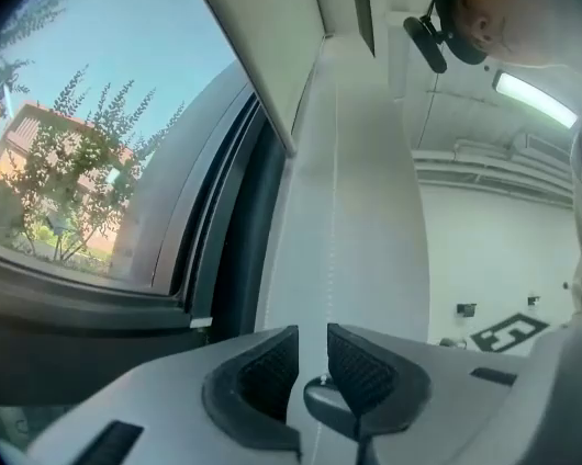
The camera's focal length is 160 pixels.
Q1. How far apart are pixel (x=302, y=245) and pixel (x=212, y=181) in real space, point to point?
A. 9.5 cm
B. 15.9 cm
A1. B.

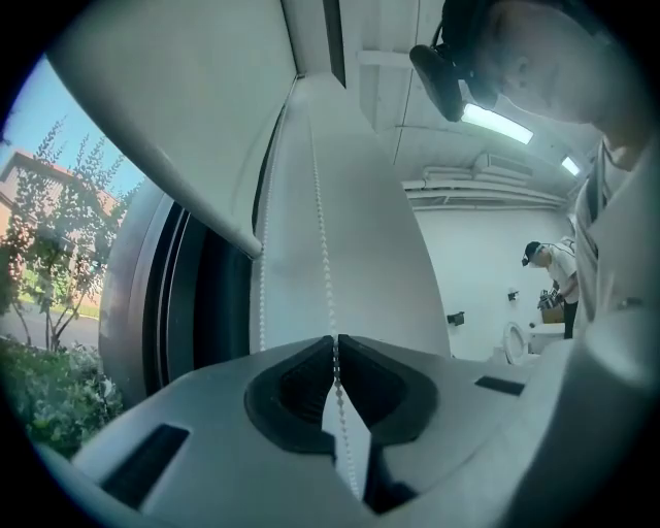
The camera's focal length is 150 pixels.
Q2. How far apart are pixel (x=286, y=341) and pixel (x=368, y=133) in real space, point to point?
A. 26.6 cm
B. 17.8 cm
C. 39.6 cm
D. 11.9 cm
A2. C.

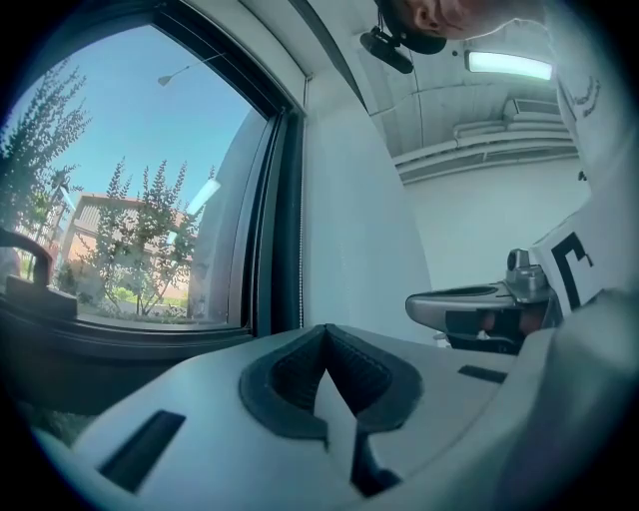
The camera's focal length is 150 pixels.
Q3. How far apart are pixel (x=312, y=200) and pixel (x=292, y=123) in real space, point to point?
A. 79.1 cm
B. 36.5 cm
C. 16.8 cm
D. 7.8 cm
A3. B.

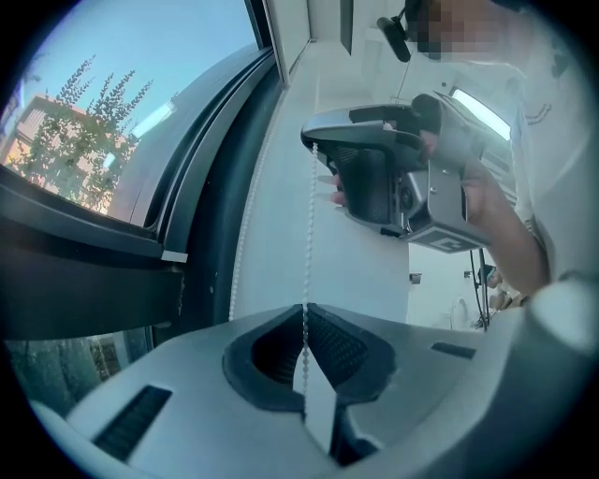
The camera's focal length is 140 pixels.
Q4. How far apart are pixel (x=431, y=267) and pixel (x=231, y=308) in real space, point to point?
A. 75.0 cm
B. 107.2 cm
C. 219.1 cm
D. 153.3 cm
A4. C.

